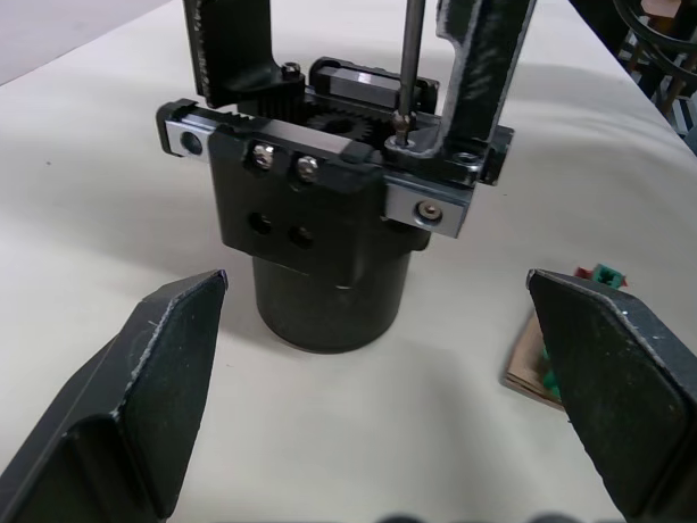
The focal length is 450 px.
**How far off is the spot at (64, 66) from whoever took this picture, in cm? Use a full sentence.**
Along the camera's viewing axis, the spot at (64, 66) is 28.3 centimeters out.

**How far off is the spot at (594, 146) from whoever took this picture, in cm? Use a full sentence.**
Along the camera's viewing axis, the spot at (594, 146) is 25.1 centimeters out.

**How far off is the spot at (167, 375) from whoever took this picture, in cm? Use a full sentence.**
Along the camera's viewing axis, the spot at (167, 375) is 7.0 centimeters out.

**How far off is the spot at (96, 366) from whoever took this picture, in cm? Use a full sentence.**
Along the camera's viewing axis, the spot at (96, 366) is 6.5 centimeters out.

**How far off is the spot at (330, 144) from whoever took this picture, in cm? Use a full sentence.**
Along the camera's viewing axis, the spot at (330, 144) is 9.4 centimeters out.

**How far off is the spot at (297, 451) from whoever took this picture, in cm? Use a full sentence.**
Along the camera's viewing axis, the spot at (297, 451) is 11.1 centimeters out.

